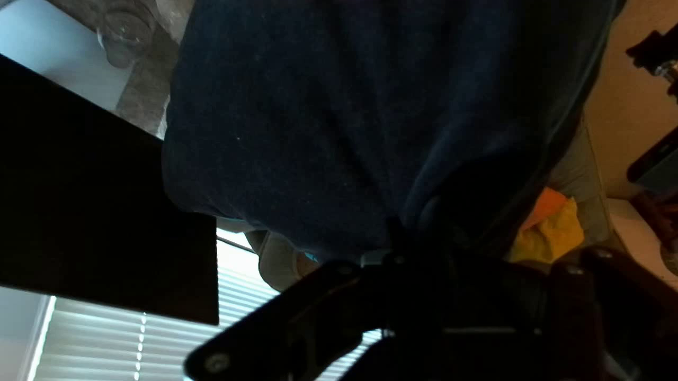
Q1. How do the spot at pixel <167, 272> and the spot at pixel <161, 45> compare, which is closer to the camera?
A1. spot at pixel <167, 272>

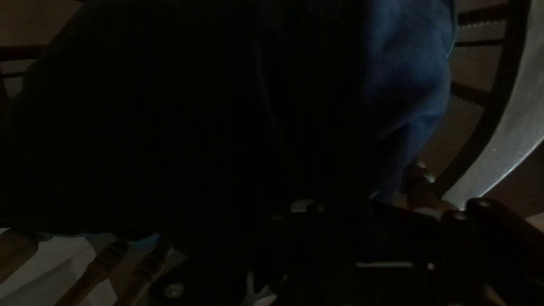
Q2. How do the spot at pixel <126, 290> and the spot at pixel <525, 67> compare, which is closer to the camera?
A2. spot at pixel <525, 67>

